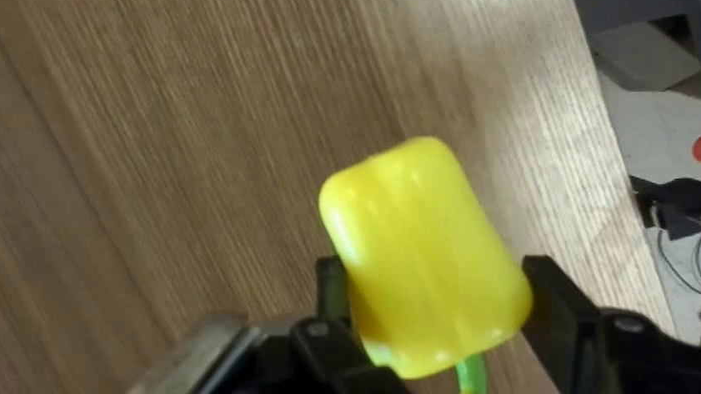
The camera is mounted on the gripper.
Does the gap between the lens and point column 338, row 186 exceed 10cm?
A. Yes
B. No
A. Yes
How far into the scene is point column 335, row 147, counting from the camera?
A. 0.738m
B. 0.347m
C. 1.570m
B. 0.347m
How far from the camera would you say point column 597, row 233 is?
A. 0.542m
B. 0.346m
B. 0.346m
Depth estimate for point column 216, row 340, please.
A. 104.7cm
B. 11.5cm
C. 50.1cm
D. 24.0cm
B. 11.5cm
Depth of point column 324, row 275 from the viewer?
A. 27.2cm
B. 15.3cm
B. 15.3cm
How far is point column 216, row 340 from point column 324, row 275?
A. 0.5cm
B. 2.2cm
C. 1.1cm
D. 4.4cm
D. 4.4cm
